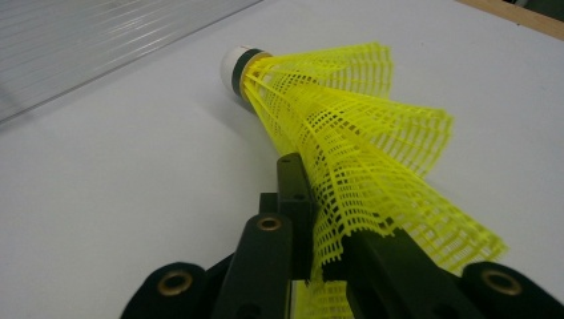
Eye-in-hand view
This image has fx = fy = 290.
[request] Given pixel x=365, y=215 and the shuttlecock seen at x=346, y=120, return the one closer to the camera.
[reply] pixel x=365, y=215
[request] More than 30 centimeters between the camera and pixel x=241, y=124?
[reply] nope
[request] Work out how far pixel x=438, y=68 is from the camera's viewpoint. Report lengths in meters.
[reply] 0.200 meters
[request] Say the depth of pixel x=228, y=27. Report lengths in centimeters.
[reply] 20.9 centimeters
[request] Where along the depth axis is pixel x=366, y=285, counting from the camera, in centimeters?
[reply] 6.6 centimeters
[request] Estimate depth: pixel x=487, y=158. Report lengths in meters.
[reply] 0.155 meters
